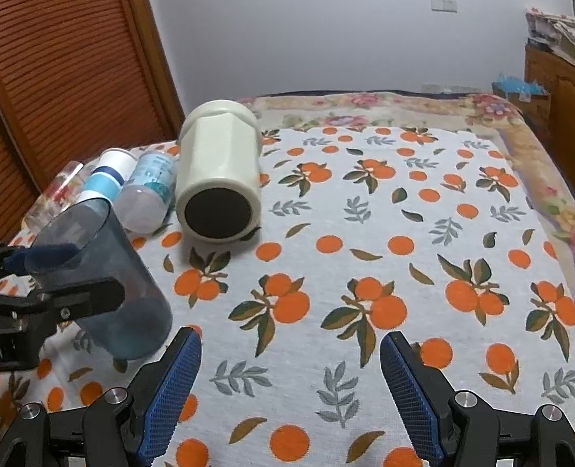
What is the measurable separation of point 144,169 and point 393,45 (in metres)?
2.026

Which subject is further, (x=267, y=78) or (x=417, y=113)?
(x=267, y=78)

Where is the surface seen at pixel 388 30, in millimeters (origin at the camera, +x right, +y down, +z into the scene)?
(637, -1314, 1673)

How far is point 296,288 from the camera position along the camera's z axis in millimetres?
224

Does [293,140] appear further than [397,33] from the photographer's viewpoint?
No

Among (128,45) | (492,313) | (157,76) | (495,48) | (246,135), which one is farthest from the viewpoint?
(495,48)

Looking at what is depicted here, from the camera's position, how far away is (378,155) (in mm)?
346

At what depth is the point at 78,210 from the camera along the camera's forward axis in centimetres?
17.1

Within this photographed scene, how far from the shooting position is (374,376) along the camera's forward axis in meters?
0.164

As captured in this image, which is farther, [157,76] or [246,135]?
[157,76]

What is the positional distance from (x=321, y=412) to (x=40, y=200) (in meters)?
0.403

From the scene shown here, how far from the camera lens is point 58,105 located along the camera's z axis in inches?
30.58

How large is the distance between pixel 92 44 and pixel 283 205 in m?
1.133

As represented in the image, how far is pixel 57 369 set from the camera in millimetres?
192

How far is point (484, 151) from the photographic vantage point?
1.065ft

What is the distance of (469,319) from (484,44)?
2.213 metres

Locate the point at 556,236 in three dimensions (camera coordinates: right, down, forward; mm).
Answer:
(594, -2, 519)

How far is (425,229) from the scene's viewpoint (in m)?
0.245

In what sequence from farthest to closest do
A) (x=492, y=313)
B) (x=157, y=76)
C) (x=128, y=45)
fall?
1. (x=157, y=76)
2. (x=128, y=45)
3. (x=492, y=313)

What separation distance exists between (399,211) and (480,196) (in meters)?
0.090

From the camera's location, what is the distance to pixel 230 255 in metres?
0.261

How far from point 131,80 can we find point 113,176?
1065 mm

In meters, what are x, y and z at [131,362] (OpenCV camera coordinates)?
(-0.111, 0.090, 0.193)
